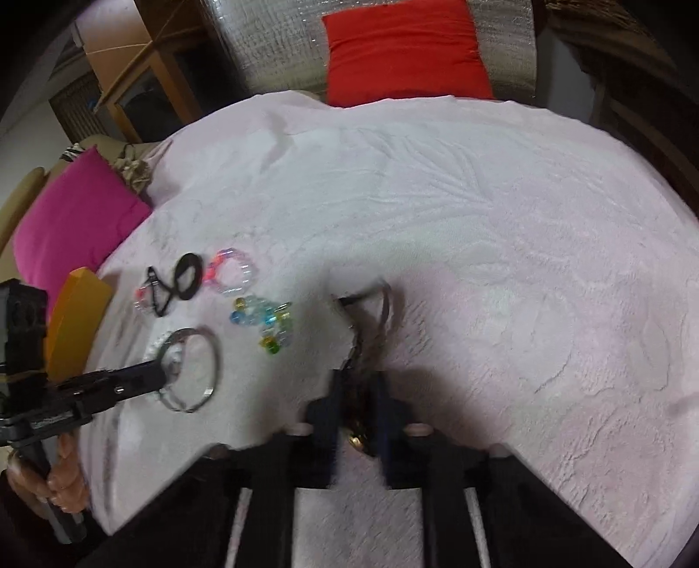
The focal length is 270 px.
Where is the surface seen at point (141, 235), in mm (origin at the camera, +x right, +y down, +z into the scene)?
(-368, -125, 348)

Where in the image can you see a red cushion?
(406, 48)

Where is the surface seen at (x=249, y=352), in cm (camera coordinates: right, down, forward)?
(-6.7, 2.9, 16.3)

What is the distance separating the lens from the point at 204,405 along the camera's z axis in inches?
6.00

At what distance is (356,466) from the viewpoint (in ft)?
0.372

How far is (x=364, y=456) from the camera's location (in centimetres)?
11.5

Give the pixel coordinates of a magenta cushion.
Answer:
(74, 219)

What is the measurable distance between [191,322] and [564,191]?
1.145 ft

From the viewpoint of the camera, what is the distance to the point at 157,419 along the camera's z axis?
0.513 feet

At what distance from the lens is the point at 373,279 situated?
163 mm

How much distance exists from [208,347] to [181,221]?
9.76 inches

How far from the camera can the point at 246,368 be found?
0.158 metres

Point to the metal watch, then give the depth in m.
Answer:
(385, 306), 0.152 m

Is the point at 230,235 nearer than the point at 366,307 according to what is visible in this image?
No

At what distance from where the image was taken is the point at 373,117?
1.103ft

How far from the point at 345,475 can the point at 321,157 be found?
1.033 ft

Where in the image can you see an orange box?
[79, 315]

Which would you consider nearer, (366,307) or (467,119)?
(366,307)

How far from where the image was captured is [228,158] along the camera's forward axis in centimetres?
39.6

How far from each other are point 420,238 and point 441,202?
4.5 centimetres

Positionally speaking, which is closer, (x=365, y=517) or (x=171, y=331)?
(x=365, y=517)
